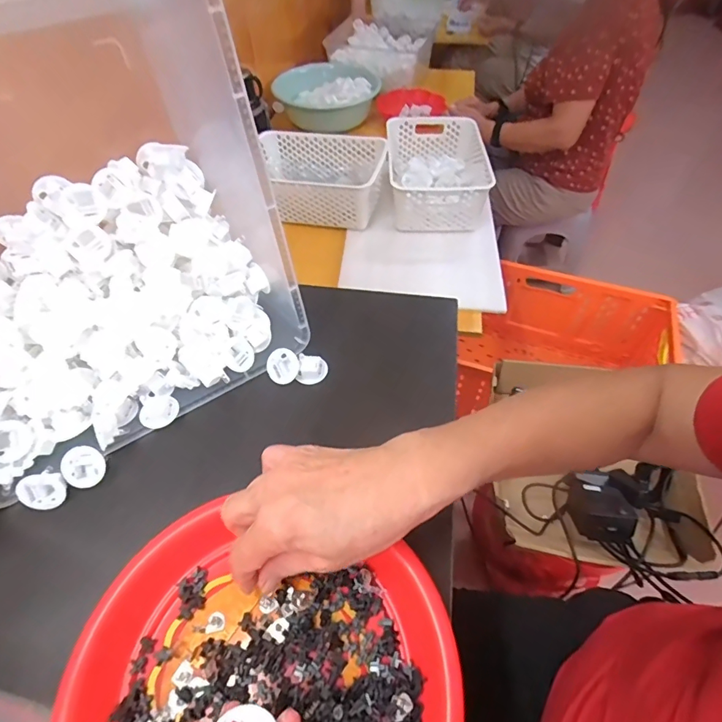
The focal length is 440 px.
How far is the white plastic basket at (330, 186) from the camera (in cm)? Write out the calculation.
Opposite edges: (262, 154), (387, 154)
Real size ~ 28.0 cm
Apparent size = 387 - 262 = 125 px
Distance from the camera = focal length * real size / apparent size = 440 * 28.0 / 125 = 98.6 cm
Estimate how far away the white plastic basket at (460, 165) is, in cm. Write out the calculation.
Opposite edges: (441, 116), (441, 232)
Real size ~ 26.3 cm
Apparent size = 232 - 116 = 116 px
Distance from the camera = focal length * real size / apparent size = 440 * 26.3 / 116 = 99.8 cm
